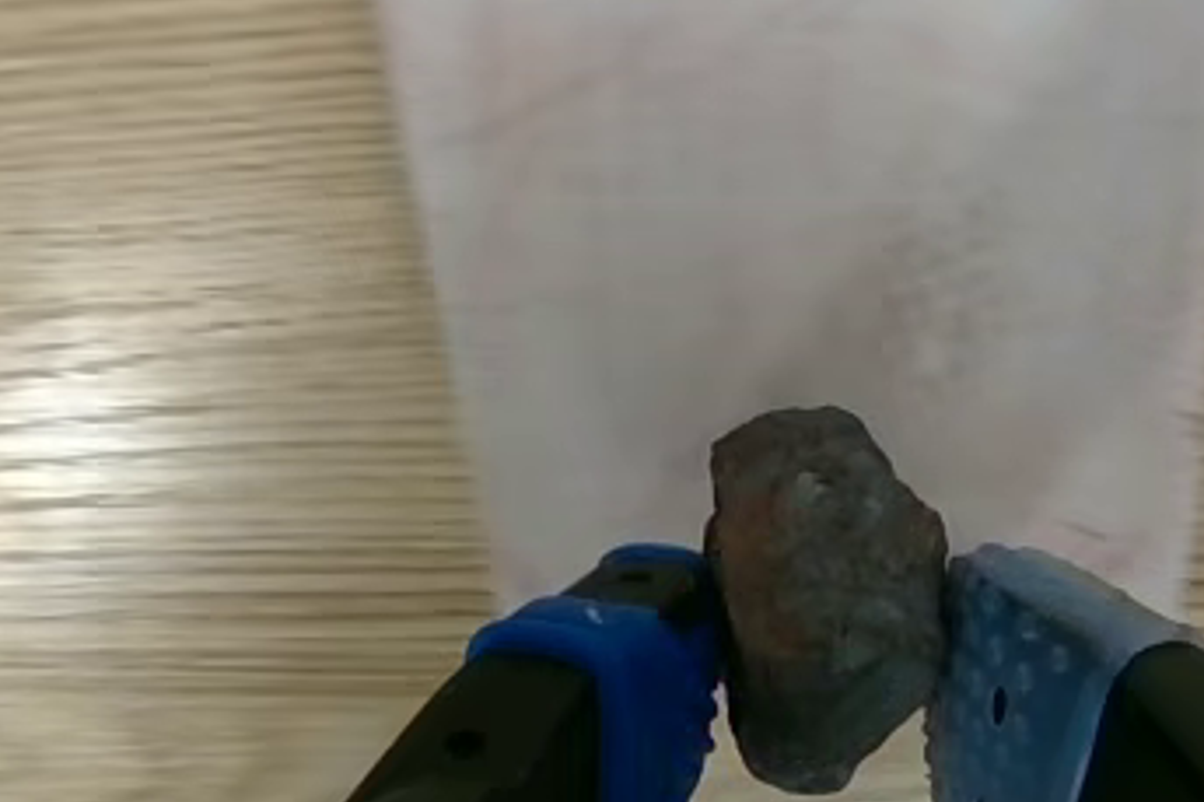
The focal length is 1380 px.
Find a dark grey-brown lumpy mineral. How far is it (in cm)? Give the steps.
Location: (824, 597)
Edge pixels: (722, 600), (939, 600)
Span in the image = 939 - 722 = 217 px
True span ~ 2.1 cm
Distance from the camera = focal length * true span / span in the image = 1380 * 2.1 / 217 = 13.4 cm
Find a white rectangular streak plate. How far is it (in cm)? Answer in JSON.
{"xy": [834, 113], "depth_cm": 10.4}
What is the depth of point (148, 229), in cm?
12.8
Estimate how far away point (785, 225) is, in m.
0.109
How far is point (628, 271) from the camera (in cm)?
11.3
